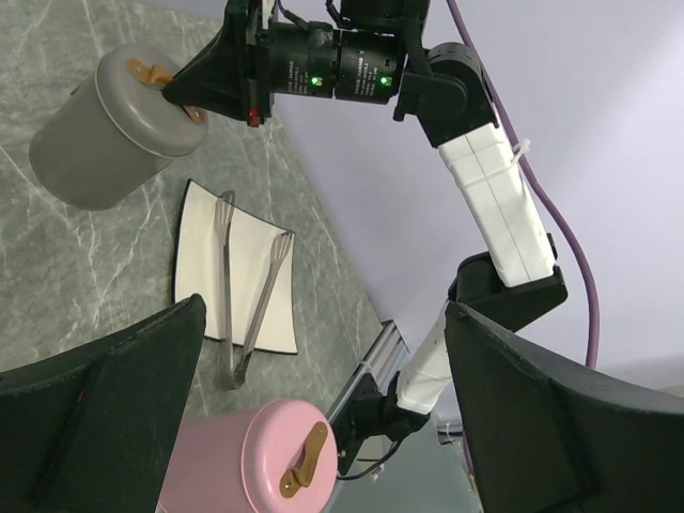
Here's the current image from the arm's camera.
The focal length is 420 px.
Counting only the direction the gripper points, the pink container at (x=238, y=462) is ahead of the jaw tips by 0.011 meters.
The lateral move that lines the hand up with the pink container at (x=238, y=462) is 0.082 meters left.
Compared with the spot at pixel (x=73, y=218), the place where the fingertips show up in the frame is lower.
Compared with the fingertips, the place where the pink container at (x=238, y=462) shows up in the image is lower.
